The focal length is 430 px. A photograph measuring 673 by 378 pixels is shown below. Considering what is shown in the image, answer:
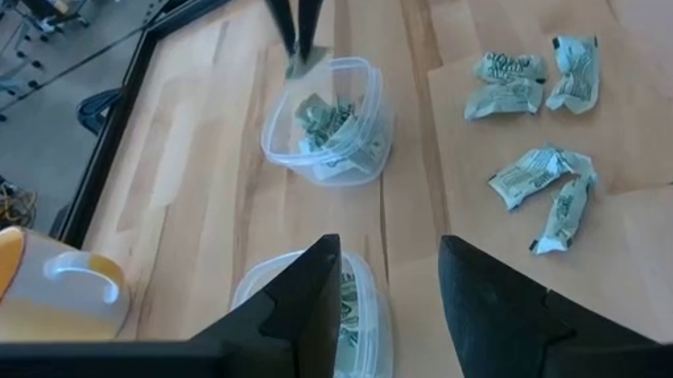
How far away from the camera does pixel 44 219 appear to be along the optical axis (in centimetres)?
262.6

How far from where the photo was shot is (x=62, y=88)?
3.466 meters

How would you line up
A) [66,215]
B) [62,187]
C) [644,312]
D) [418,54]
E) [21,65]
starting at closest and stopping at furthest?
[644,312], [418,54], [66,215], [62,187], [21,65]

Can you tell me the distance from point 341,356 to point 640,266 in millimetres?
147

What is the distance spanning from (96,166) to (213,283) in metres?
0.285

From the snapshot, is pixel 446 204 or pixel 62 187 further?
pixel 62 187

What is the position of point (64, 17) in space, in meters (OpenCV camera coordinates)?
(-2.522, -1.591, 3.993)

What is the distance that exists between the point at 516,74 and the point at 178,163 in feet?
1.118

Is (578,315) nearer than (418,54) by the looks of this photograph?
Yes

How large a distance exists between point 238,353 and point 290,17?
196 mm

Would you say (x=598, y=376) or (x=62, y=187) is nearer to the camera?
(x=598, y=376)

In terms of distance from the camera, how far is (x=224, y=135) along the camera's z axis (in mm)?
438

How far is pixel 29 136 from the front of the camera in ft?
10.958

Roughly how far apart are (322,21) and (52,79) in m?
4.059

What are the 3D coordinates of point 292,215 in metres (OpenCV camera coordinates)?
(-0.034, 0.020, 0.334)

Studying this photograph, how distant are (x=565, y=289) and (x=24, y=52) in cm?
509.3

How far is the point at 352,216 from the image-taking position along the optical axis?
298 millimetres

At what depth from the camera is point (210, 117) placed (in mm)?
469

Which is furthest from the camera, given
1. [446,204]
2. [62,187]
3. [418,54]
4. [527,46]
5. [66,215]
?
[62,187]

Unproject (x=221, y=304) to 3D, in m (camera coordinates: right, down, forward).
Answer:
(-0.086, 0.087, 0.325)

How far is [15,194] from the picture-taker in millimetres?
3007

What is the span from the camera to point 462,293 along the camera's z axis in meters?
0.088

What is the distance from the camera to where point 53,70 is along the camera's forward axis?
3692 millimetres
